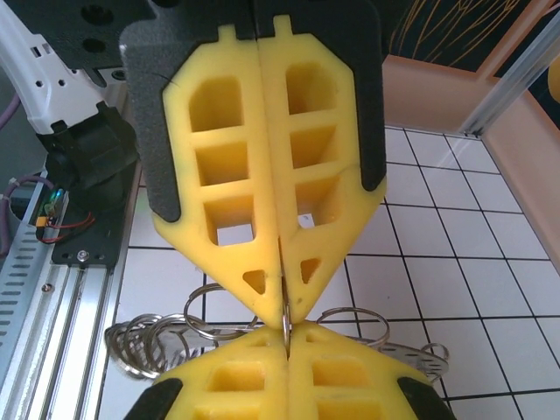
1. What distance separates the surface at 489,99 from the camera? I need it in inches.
About 30.4 in
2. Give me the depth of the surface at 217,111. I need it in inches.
About 3.0 in
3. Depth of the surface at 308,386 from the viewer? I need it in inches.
About 2.4 in
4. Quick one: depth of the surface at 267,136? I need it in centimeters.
About 7.0 cm
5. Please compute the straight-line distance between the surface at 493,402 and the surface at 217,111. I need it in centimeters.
About 53.1 cm
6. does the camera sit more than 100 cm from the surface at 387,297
Nope
